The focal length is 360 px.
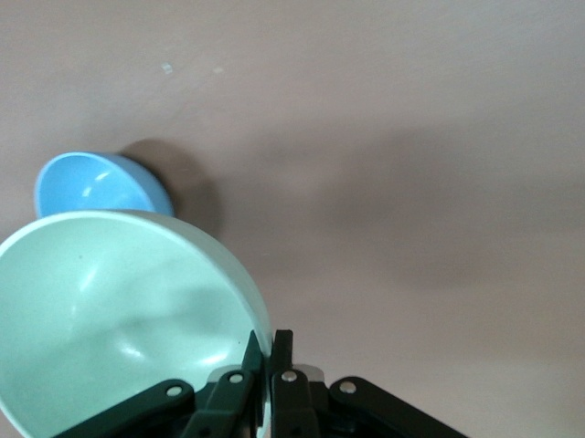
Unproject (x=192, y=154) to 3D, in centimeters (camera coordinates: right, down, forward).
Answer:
(-9.5, -6.1, 32.7)

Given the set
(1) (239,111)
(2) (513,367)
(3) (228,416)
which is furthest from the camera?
(2) (513,367)

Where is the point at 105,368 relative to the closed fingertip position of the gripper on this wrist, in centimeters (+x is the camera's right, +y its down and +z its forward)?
(-9.1, 2.0, 2.4)

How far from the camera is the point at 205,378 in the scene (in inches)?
7.72

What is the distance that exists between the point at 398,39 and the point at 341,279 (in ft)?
0.67

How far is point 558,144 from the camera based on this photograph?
0.806 feet

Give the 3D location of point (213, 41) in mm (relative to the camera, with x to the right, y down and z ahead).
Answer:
(-66, -145, 283)

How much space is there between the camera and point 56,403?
16.8 centimetres

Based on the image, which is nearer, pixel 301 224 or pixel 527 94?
pixel 527 94

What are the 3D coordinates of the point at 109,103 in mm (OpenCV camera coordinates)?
(-175, -110, 331)

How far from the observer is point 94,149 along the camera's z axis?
1.156 ft

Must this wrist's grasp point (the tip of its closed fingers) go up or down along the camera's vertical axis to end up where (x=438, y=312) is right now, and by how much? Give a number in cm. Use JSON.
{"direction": "down", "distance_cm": 2.4}

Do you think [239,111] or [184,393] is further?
[239,111]

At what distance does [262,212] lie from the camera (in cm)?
33.0

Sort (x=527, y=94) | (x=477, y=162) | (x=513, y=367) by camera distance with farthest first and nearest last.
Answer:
(x=513, y=367) > (x=477, y=162) > (x=527, y=94)

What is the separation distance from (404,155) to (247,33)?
0.510 ft

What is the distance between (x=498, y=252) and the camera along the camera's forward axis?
0.29 metres

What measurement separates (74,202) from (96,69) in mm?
126

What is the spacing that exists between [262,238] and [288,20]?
187mm

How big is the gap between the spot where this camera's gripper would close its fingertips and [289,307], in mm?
201

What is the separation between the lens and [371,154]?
0.28 metres

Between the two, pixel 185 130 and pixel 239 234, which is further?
pixel 239 234

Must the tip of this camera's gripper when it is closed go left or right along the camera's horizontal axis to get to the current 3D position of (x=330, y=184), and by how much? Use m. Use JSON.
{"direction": "right", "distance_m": 0.041}

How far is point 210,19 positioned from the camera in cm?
27.7

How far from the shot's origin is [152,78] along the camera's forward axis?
1.016 feet

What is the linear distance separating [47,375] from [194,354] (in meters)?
0.07

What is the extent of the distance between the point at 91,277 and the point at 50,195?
197 millimetres
